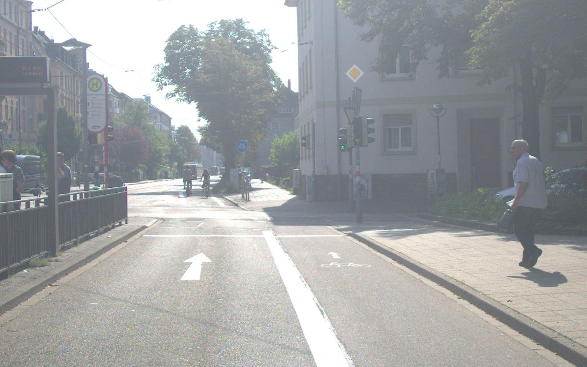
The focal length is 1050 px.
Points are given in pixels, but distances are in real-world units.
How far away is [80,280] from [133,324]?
14.2 ft

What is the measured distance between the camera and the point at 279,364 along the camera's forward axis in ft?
27.2

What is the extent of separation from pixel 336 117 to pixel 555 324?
33902 millimetres

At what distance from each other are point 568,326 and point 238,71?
6437cm

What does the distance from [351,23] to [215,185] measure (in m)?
17.3

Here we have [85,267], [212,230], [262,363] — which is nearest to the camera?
[262,363]

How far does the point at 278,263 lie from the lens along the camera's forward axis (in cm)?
1741

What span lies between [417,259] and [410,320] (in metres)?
6.20

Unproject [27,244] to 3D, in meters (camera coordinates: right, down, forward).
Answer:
(-3.58, 0.87, 14.22)

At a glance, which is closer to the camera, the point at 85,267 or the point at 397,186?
the point at 85,267

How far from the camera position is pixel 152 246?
2096cm

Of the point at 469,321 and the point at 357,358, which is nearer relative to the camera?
the point at 357,358

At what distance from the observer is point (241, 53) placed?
73193mm

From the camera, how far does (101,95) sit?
2445 cm

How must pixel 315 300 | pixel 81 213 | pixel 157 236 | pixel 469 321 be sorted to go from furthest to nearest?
1. pixel 157 236
2. pixel 81 213
3. pixel 315 300
4. pixel 469 321

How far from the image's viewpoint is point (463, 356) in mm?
8632

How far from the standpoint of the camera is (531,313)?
10.4 meters

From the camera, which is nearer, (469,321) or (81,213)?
(469,321)

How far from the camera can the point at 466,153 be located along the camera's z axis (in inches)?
1641

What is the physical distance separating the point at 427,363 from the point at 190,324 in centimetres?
279

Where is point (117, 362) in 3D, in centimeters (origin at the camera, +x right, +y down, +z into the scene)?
(-139, 145, 836)

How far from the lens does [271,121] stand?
79510mm

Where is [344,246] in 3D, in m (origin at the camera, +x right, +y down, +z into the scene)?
(1.08, 1.34, 21.44)
